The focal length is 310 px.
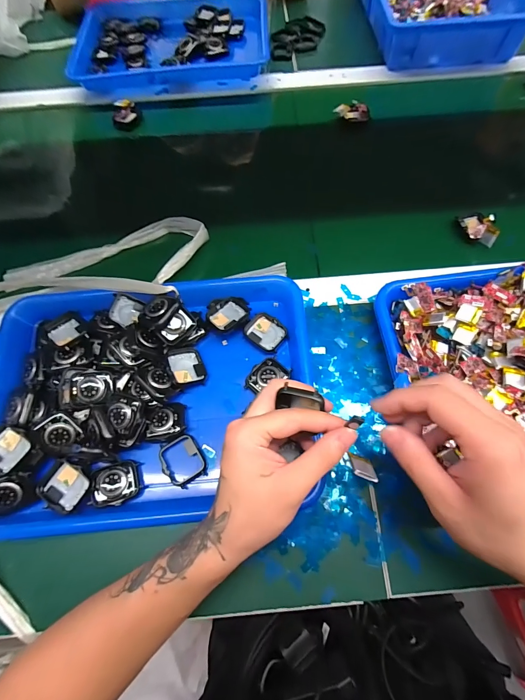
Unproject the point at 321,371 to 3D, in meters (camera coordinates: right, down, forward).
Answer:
(0.067, 0.026, 0.343)

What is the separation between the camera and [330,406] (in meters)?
0.240

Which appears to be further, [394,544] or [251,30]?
[251,30]

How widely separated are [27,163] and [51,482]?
2.270 feet

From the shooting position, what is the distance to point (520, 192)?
46.90 inches

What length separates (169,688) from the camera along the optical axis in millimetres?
626

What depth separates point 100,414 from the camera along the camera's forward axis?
0.308m

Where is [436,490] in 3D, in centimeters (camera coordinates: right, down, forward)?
(10.9, 8.8, 18.2)

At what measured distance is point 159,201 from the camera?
1.523 metres

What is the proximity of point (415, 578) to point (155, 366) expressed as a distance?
1.060 ft

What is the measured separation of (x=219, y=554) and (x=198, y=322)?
0.234 meters

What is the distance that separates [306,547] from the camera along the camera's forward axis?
10.90 inches

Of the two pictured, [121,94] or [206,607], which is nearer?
[206,607]

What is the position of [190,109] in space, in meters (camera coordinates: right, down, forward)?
(-0.120, -0.413, 0.586)

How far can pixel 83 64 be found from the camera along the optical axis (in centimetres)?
58.3

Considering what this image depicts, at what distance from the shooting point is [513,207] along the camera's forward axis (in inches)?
47.76

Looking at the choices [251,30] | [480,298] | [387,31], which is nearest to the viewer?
[480,298]

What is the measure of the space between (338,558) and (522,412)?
0.212 m

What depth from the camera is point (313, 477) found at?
203 millimetres

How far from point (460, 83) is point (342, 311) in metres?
0.556

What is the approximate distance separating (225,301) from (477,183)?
1.354 meters

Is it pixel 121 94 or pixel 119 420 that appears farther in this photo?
pixel 121 94

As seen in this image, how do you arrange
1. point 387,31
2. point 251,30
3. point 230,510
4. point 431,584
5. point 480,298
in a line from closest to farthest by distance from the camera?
point 230,510, point 431,584, point 480,298, point 387,31, point 251,30
